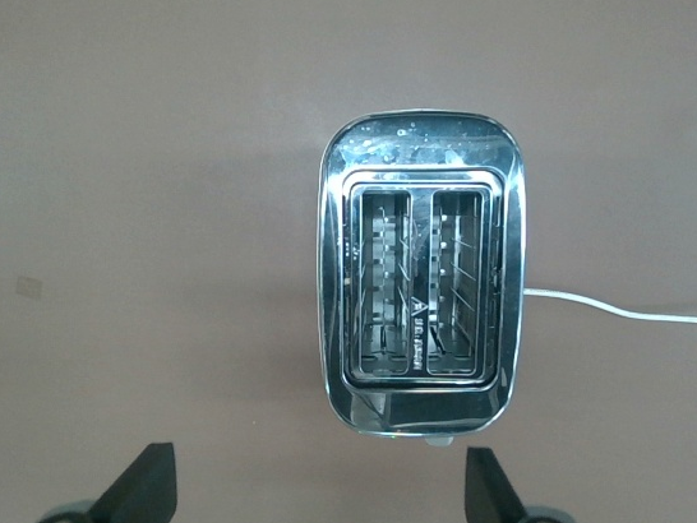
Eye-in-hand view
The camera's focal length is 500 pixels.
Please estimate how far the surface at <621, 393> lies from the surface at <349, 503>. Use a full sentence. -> The estimated distance from the surface at <349, 503> to the surface at <621, 393> is 34.4 cm.
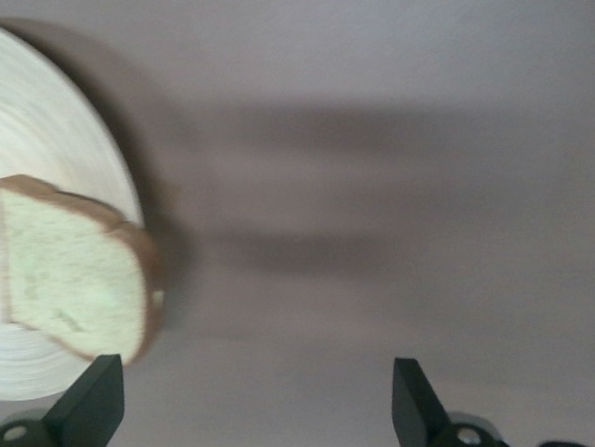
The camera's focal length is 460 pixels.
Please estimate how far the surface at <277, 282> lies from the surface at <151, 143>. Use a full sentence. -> The estimated distance from the surface at <151, 143> to the surface at <277, 282> is 13.6 cm.
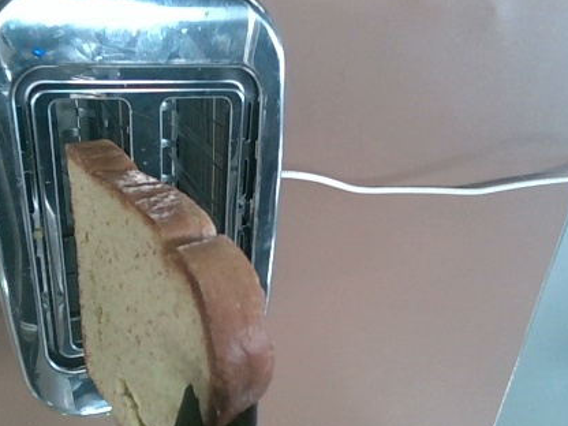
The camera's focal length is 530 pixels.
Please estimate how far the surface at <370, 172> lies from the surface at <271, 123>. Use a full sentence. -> The estimated distance from the surface at <271, 123> to the surface at <370, 172> is 28.9 cm.
